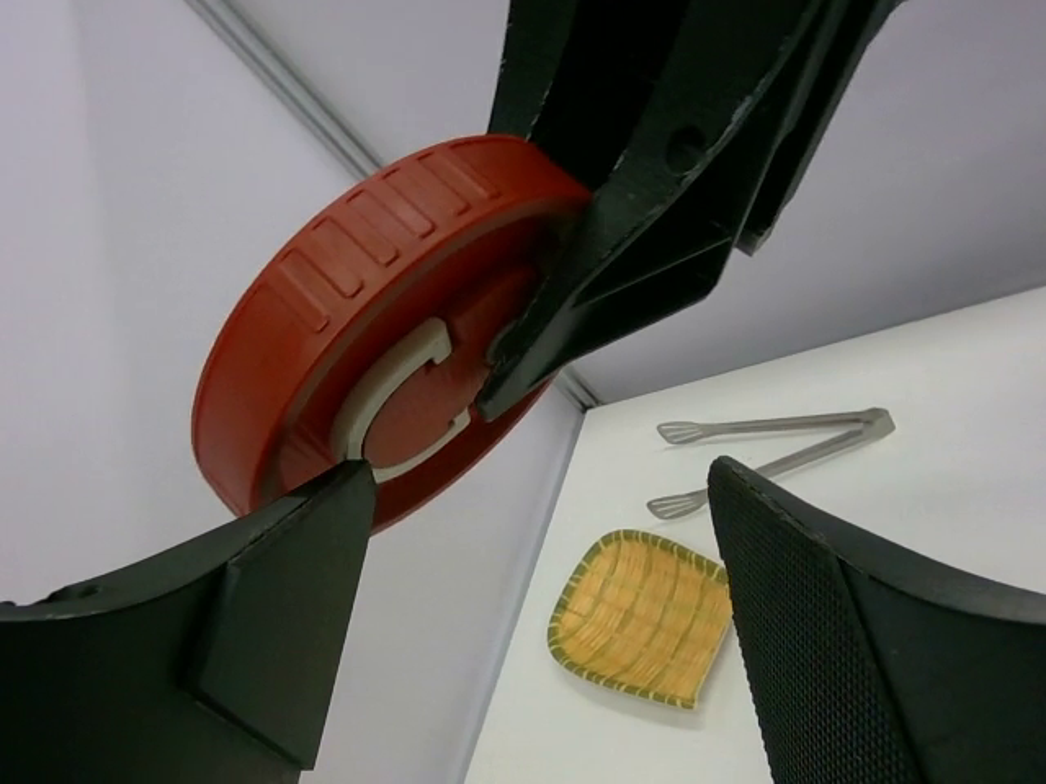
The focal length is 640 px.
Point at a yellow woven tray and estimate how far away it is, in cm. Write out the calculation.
Position in the image: (641, 619)
Edges: (613, 688), (671, 542)
Size in pixels = √((671 - 613)² + (688 - 542)²) = 157 px
True size ≈ 16.0 cm
Distance = focal length × true size / size in pixels = 640 × 16.0 / 157 = 65.2 cm
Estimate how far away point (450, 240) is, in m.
0.115
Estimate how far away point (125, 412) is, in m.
0.560
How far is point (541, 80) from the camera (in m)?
0.140
